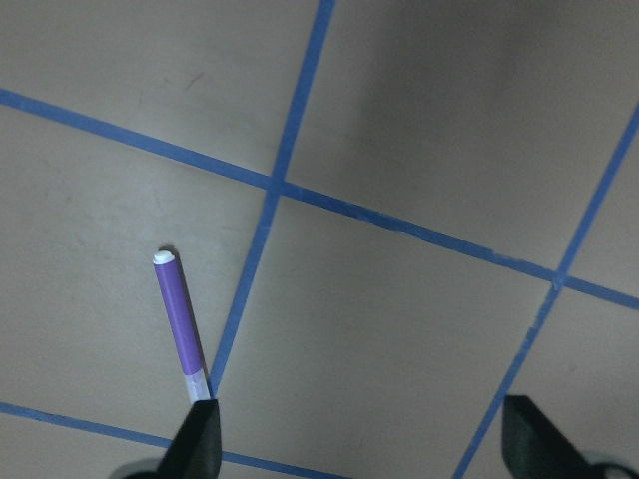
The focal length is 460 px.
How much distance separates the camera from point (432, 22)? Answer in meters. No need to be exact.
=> Approximately 0.31 meters
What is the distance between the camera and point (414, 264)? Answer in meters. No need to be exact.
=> Approximately 0.36 meters
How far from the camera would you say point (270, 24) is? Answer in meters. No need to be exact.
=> Approximately 0.30 meters
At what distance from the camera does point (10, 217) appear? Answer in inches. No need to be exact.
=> Approximately 13 inches
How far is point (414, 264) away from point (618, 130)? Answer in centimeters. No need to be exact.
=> Approximately 18 centimeters
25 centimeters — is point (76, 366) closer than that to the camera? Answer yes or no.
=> No
